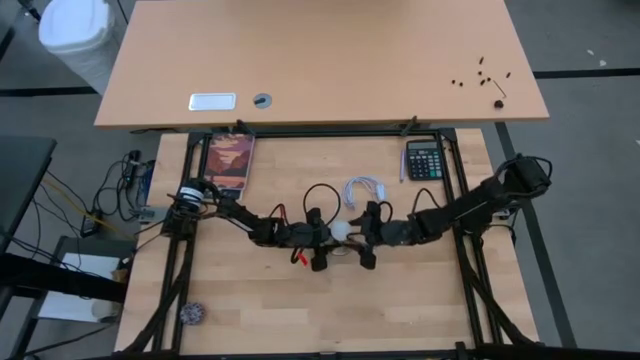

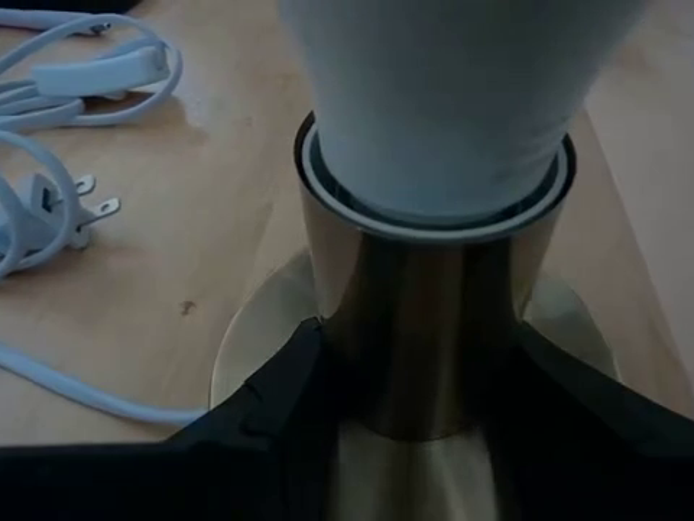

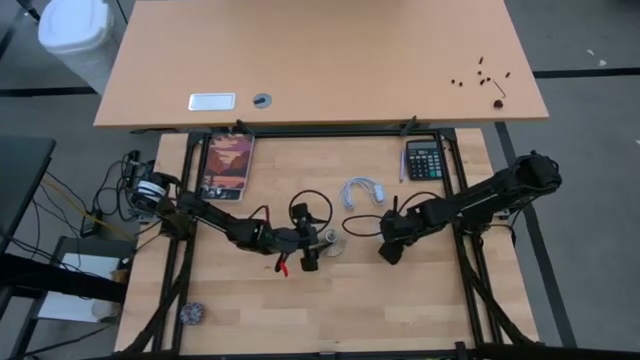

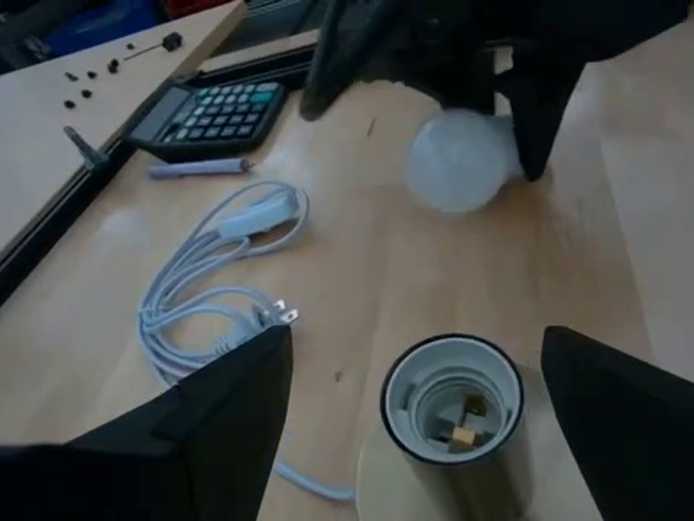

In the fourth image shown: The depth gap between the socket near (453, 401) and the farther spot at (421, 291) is 0.126 metres.
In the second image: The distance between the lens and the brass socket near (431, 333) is 0.071 metres.
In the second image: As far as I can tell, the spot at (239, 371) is 0.112 metres from the camera.
